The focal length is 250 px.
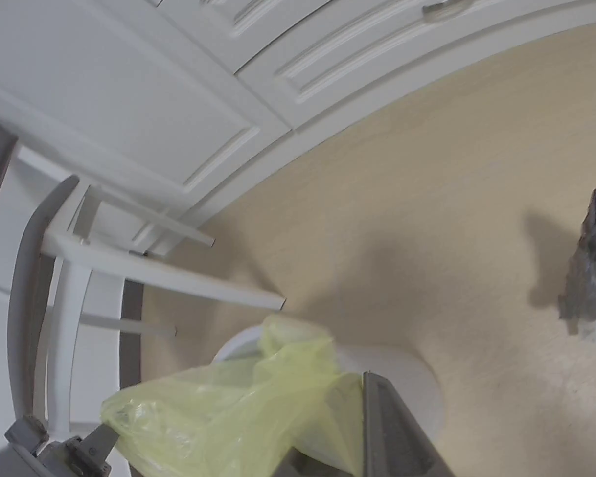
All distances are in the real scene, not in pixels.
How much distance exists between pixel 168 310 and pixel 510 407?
0.99 metres

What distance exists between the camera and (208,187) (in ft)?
2.30

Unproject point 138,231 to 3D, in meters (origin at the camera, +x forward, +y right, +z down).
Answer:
(0.842, -0.558, -0.028)

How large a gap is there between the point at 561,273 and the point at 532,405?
0.603 ft

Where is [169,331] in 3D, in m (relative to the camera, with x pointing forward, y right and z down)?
(0.777, -0.428, 0.291)

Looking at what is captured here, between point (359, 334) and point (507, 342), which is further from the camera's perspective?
point (359, 334)

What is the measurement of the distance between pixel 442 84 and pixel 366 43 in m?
0.19

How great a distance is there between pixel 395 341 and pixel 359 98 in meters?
0.49

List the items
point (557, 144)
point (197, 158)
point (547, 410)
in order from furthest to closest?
point (197, 158) > point (557, 144) > point (547, 410)

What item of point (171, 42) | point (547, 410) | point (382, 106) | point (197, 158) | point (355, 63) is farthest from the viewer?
point (197, 158)

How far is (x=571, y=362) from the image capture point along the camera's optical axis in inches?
7.00

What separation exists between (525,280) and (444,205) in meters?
0.17

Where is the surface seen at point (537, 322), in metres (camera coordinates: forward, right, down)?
(0.226, 0.304, 0.111)

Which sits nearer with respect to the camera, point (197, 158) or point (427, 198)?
point (427, 198)

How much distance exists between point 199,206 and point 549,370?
0.89m

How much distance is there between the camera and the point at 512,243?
10.93 inches

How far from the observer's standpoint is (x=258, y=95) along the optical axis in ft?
1.57

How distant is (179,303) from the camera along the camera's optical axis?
827 millimetres

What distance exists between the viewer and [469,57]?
15.29 inches

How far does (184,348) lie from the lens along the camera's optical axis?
73.5 centimetres

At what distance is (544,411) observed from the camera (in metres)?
0.18

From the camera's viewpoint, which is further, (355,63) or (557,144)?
(355,63)

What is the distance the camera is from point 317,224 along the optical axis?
53.2cm
